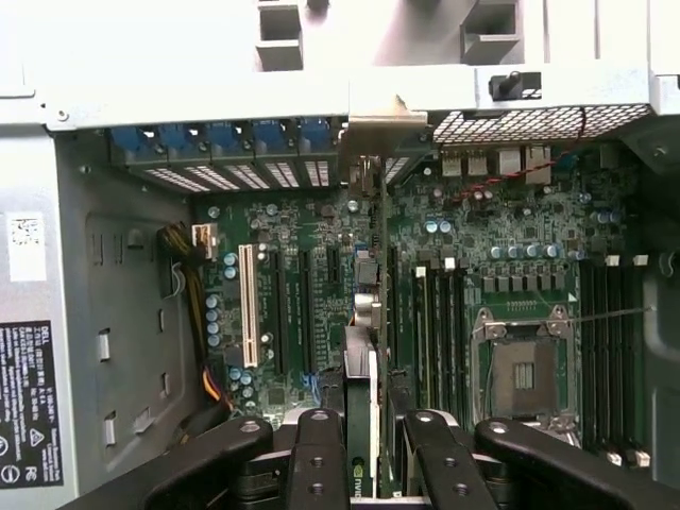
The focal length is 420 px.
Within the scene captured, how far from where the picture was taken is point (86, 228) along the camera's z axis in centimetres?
17.4

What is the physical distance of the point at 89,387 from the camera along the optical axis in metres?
0.17

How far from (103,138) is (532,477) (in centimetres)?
20.6

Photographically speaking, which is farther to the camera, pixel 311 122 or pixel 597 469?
pixel 311 122

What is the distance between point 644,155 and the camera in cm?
25.0

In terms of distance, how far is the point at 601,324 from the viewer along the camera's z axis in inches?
11.79

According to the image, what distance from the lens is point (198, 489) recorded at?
8.5 centimetres

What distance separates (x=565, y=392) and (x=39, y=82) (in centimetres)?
45.5

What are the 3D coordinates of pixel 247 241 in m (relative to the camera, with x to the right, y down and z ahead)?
(-0.066, -0.013, 0.300)

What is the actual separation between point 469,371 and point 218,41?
30.7cm

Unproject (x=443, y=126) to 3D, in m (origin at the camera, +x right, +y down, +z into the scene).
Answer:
(0.057, -0.073, 0.228)

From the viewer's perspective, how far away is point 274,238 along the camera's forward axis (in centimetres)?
30.0

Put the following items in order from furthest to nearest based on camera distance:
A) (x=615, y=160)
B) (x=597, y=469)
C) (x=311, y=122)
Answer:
1. (x=615, y=160)
2. (x=311, y=122)
3. (x=597, y=469)

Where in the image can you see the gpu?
[363, 318]

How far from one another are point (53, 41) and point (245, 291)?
0.783ft

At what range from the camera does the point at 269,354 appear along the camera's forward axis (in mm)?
301

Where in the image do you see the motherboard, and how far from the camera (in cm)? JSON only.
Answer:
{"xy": [287, 318], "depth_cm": 30.1}

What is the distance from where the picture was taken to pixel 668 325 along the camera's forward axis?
289mm

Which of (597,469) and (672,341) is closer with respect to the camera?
(597,469)
